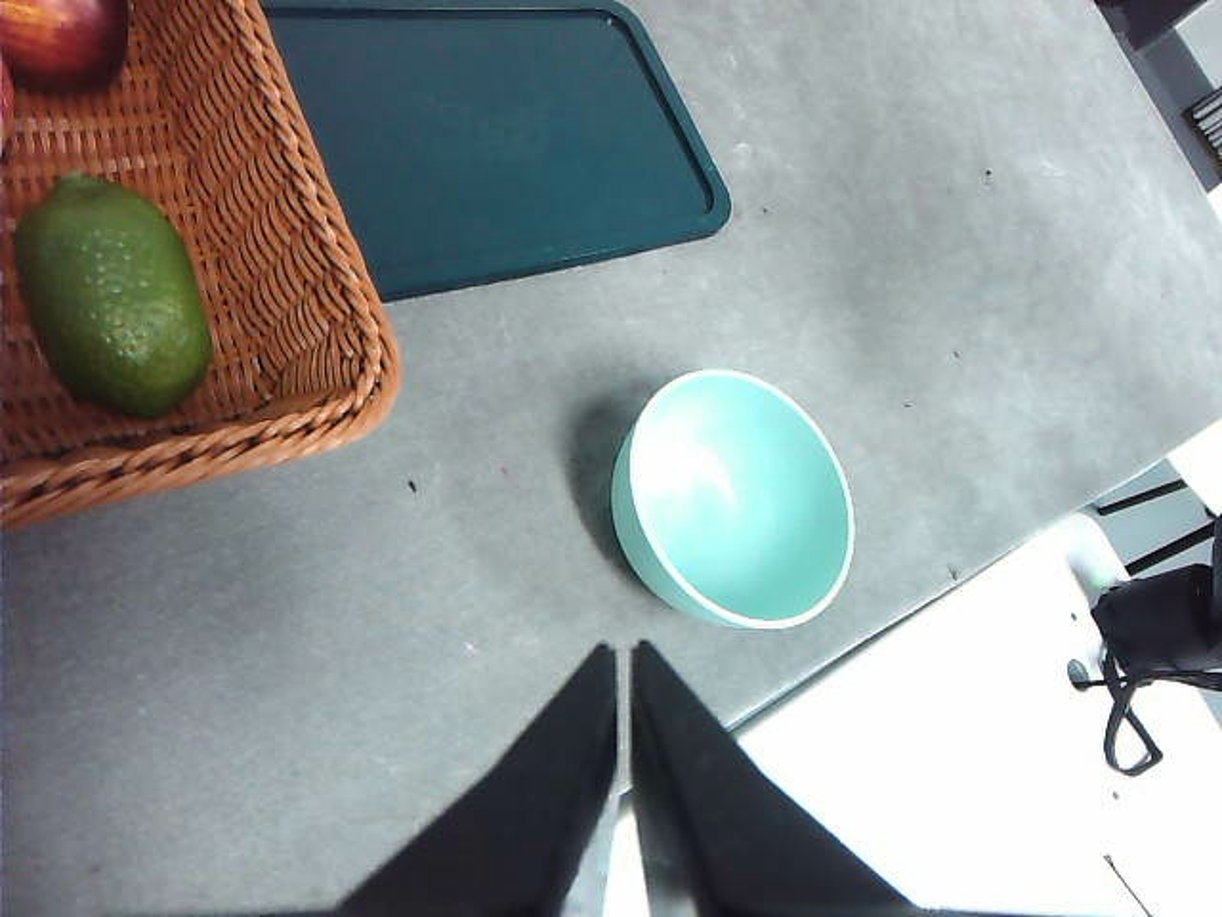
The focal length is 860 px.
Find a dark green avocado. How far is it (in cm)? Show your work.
Pixel: (113, 291)
Edges: (69, 174), (156, 417)
Size in the image = sqrt((156 - 69)^2 + (417 - 174)^2) = 258 px
Physical size ≈ 8.6 cm
Distance = focal length * physical size / size in the image = 860 * 8.6 / 258 = 28.7 cm
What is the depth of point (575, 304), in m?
0.447
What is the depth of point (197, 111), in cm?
35.4
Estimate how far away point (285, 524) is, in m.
0.337
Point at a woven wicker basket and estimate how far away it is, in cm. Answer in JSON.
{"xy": [289, 287], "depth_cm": 33.4}
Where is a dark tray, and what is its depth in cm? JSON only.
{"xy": [487, 125], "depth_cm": 45.9}
